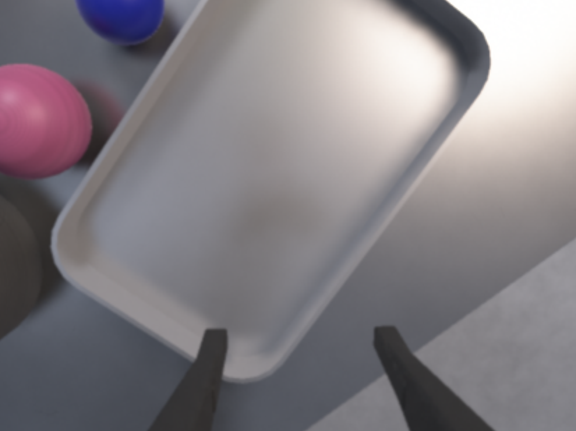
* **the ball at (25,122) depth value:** 18.5cm
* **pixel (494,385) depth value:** 119.2cm
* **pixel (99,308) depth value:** 25.8cm
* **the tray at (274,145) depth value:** 24.4cm
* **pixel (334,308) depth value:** 26.6cm
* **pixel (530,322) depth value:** 116.5cm
